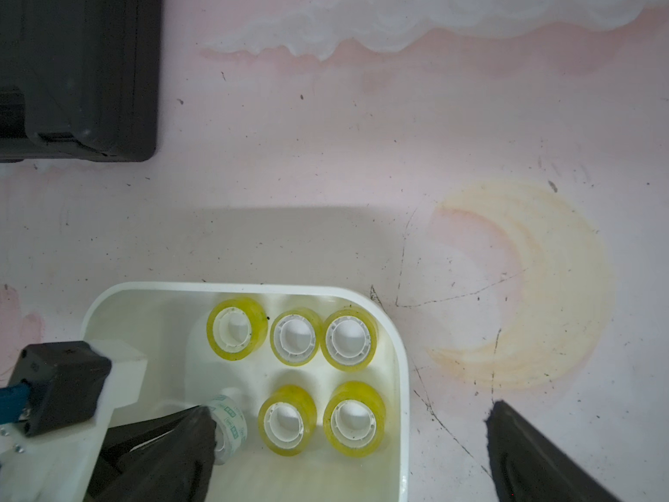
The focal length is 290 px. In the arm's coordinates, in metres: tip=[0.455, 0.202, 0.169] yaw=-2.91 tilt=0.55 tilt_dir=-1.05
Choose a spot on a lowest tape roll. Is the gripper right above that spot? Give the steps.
Lowest tape roll: pixel (356, 412)
Going straight down, the gripper lands at: (378, 336)
Offset right in the picture ≈ -0.020 m
Offset up in the picture ≈ -0.064 m
Picture right, in the arm's axes = (cos(yaw), sin(yaw)) = (cos(-2.91), sin(-2.91)) = (-0.973, -0.230)
Picture up, in the arm's axes = (-sin(yaw), cos(yaw)) = (0.230, -0.973)
Move = offset right · picture right + offset up · picture up = -0.020 · (-0.973, -0.230) + (-0.064) · (0.230, -0.973) = (0.005, 0.067) m
Target = tip + move = (0.455, 0.202) + (0.005, 0.067) = (0.460, 0.269) m
Distance to move = √(0.005² + 0.067²) = 0.067 m
Lined up (within 0.02 m)? 0.067 ≥ 0.02, so no
